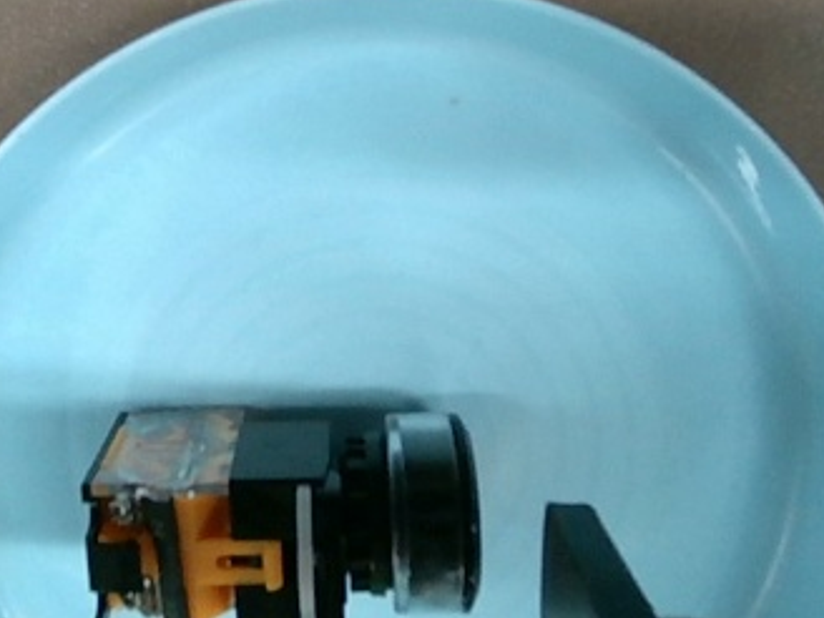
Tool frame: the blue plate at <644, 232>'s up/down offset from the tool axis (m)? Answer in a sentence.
Shift 0.053 meters up to line up.
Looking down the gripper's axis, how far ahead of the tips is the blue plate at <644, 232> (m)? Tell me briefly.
Still 0.019 meters.
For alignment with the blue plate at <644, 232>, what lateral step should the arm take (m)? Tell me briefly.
Looks like 0.070 meters right.
